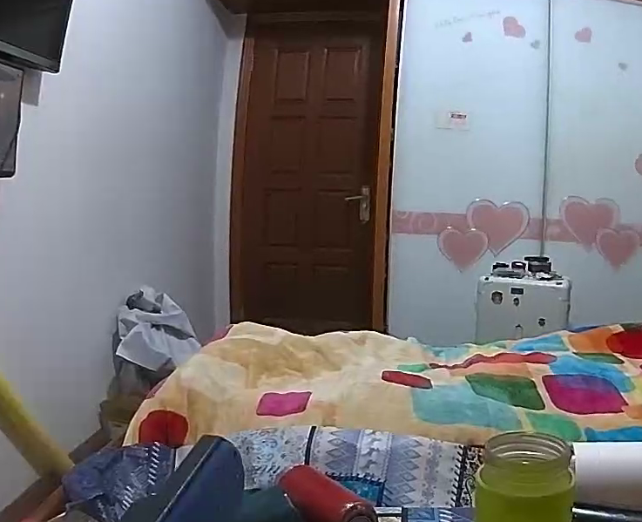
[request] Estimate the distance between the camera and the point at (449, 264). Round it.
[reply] 2.4 meters
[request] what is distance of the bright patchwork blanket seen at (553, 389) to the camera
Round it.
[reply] 0.9 meters
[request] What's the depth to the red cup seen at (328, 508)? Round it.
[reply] 0.5 meters
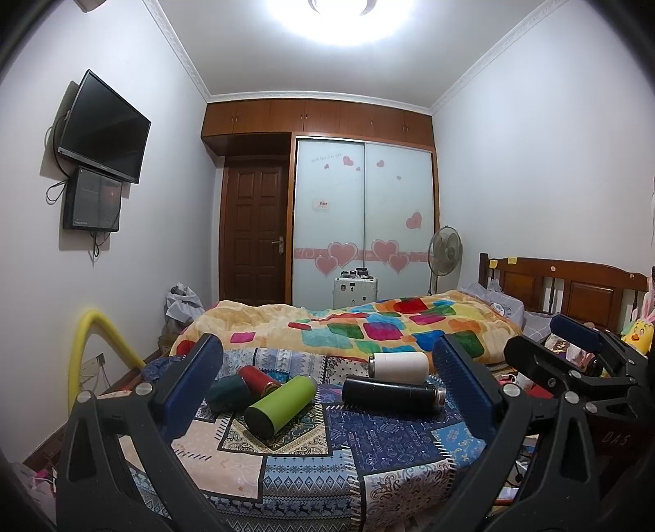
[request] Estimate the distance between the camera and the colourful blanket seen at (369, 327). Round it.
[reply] 1.0 meters
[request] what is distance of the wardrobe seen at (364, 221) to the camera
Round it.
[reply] 2.4 meters
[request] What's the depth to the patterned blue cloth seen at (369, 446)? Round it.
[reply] 0.3 meters
